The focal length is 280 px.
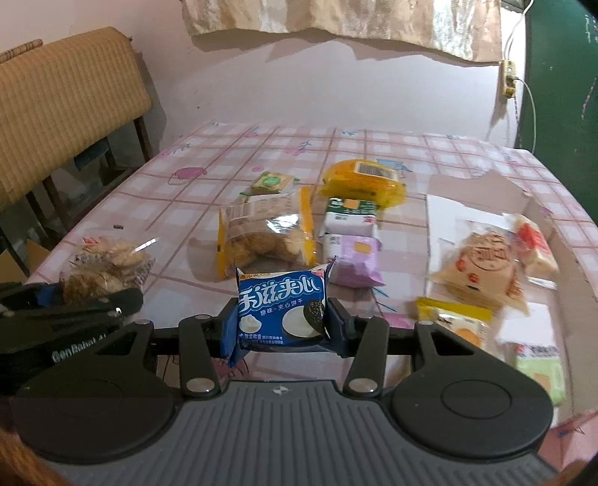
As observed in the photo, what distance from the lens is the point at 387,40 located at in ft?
2.459

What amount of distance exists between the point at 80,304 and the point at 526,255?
0.366 m

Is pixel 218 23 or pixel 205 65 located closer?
pixel 218 23

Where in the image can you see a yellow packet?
[363, 183]

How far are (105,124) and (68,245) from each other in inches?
26.48

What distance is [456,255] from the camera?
0.197 m

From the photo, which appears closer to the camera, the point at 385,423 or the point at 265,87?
the point at 385,423

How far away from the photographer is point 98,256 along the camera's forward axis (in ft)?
0.540

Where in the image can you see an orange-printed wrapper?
(482,269)

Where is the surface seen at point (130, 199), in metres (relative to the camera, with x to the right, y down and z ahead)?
(-0.247, -0.061, 0.376)

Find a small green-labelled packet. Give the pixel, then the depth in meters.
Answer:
(271, 183), 0.347 meters

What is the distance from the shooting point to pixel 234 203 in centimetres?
34.6

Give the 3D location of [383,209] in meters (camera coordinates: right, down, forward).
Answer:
(0.111, -0.034, 0.312)

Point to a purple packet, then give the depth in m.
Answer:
[353,258], 0.228 m

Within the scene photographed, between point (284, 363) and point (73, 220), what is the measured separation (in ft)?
3.269

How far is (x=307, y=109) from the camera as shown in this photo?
993mm

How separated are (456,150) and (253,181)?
1.319 feet

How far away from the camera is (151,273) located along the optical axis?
25.7 centimetres

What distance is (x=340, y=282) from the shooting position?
22.8cm

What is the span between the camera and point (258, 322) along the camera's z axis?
0.119m

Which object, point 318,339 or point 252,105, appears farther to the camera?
point 252,105
